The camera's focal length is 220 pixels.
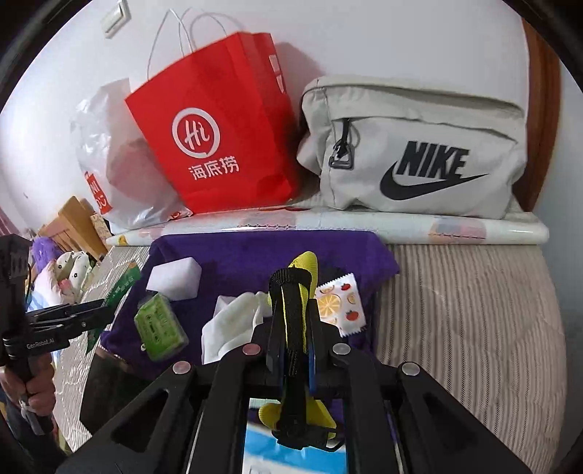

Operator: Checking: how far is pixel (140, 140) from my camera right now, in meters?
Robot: 0.319
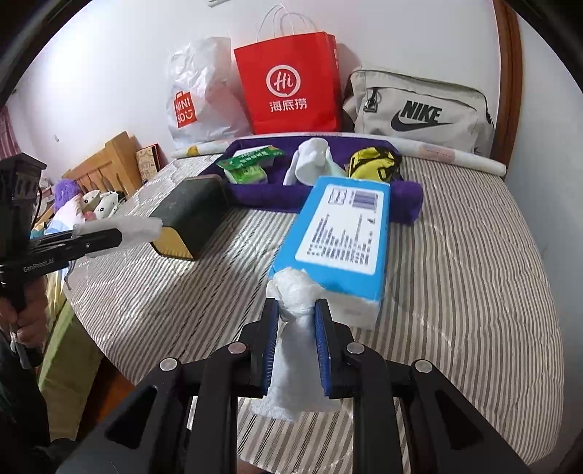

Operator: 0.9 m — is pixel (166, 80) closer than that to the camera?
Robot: yes
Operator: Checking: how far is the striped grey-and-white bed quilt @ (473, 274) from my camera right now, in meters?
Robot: 0.205
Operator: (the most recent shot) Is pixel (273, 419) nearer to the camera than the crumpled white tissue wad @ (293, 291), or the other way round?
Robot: crumpled white tissue wad @ (293, 291)
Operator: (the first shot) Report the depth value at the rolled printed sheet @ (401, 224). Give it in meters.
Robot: 0.244
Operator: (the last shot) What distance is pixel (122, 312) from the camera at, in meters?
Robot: 0.233
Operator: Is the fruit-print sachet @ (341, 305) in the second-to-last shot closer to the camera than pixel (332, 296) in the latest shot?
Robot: no
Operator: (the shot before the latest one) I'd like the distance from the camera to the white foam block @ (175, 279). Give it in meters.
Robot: 0.261
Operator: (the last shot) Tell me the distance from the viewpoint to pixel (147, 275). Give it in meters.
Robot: 0.274
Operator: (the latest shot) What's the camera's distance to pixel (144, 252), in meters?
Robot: 0.311
